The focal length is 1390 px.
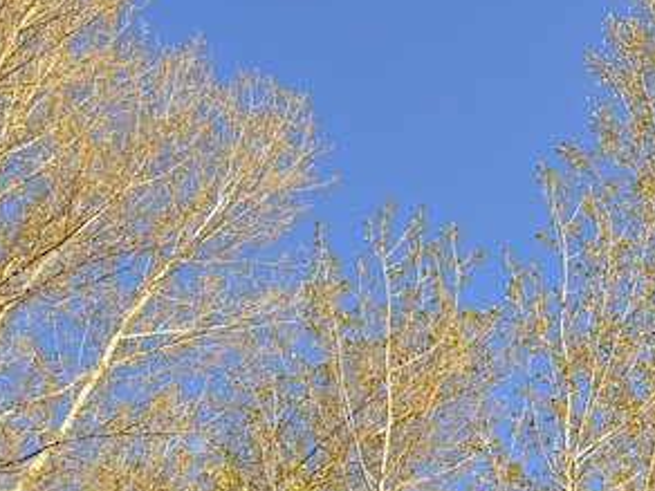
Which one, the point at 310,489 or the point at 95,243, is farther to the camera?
the point at 95,243

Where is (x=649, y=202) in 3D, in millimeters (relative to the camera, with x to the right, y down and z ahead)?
(1846, -244, 7959)

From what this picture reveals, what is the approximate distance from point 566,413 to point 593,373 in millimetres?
302

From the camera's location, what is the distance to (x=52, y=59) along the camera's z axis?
9.80 meters

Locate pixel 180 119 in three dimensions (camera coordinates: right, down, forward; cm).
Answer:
(-112, -96, 1058)

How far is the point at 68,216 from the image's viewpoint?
30.2ft

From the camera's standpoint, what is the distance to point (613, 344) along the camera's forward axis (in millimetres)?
6745

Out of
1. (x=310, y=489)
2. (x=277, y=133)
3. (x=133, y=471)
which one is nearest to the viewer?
(x=310, y=489)

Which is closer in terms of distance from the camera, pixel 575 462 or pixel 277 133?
pixel 575 462

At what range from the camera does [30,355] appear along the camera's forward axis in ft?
31.5

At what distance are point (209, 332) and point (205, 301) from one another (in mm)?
238

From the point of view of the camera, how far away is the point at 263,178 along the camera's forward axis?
36.4 feet

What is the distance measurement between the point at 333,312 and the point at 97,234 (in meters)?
2.84

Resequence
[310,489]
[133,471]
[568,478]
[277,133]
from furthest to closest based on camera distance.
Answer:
1. [277,133]
2. [133,471]
3. [310,489]
4. [568,478]

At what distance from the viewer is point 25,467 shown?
352 inches

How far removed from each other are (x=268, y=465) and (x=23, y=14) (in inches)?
165

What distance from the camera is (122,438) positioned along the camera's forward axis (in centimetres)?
946

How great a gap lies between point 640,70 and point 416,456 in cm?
285

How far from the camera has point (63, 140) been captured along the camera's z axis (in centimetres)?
951

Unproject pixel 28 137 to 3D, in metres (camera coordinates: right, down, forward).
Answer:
(-2.07, -0.75, 9.63)

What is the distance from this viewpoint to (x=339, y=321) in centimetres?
728

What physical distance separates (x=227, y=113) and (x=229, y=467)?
12.9 feet

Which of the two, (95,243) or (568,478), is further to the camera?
(95,243)
